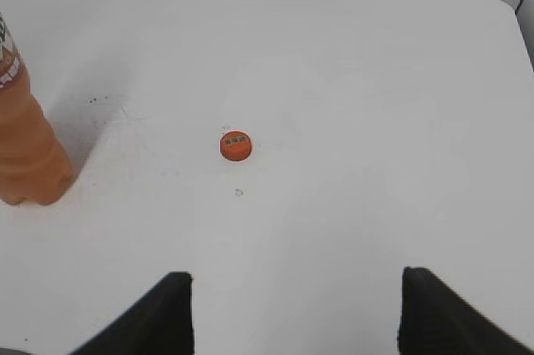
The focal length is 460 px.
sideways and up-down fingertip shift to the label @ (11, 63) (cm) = 17.9 left and 3.5 up
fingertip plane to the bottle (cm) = 25.2
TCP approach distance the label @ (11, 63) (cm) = 21.4
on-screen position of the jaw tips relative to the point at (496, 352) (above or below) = above
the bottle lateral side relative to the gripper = left
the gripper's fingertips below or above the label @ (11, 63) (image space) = below
